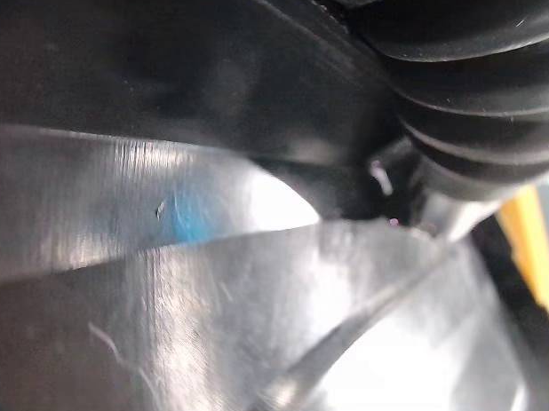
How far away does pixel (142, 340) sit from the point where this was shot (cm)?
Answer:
I'd say 8.8 cm.
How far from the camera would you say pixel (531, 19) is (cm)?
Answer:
The camera is 7.9 cm from pixel (531, 19).
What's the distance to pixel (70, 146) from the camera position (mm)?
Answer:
Depth: 94 mm.
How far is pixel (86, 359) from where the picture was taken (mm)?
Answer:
The camera is 77 mm from pixel (86, 359).
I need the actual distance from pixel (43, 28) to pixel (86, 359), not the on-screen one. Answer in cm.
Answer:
8.7 cm or so.
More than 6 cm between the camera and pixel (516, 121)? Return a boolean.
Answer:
True
